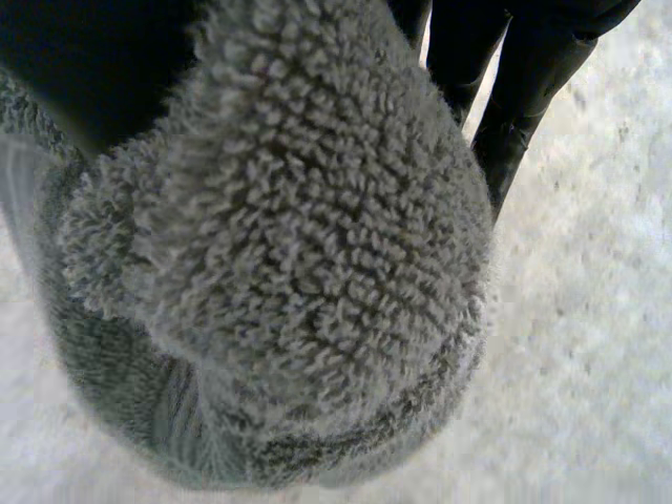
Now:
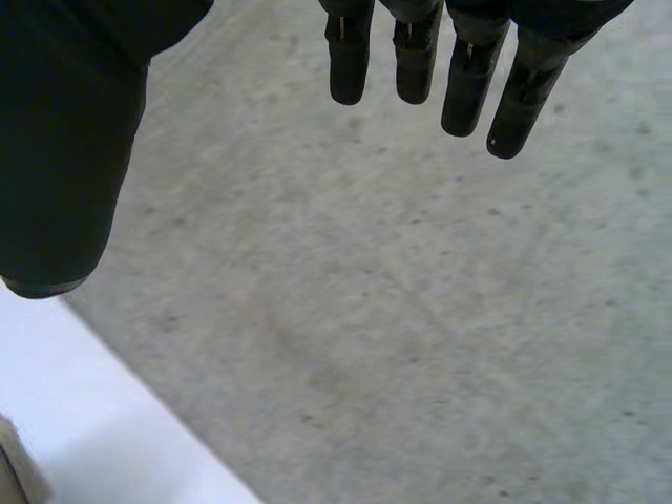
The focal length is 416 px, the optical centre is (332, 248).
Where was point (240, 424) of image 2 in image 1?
out of view
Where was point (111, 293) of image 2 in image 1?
out of view
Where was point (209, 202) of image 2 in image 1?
out of view
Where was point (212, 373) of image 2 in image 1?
out of view
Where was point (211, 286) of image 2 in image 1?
out of view
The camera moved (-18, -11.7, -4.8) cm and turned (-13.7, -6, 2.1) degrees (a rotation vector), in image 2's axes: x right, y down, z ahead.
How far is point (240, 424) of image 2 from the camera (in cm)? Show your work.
Same point in image 1: out of view, so can't triangulate
Estimated depth ≈ 49.5 cm
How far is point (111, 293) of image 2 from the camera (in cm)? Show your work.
Same point in image 1: out of view, so can't triangulate
Estimated depth ≈ 49.9 cm
